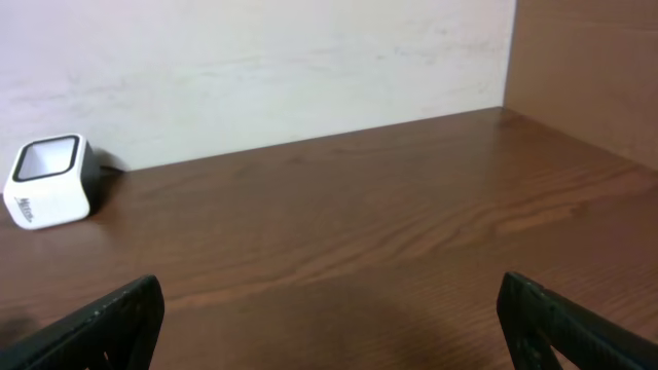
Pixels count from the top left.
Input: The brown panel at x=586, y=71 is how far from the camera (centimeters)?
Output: The depth is 48.4 centimeters.
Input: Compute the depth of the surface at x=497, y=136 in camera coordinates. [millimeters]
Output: I'd estimate 555 millimeters.
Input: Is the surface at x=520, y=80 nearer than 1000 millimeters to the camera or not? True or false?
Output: True.
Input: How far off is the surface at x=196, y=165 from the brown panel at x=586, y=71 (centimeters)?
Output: About 61.9 centimeters apart.
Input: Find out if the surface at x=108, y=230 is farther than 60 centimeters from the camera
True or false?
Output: False.
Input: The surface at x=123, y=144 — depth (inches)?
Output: It's roughly 21.1 inches from the lens.
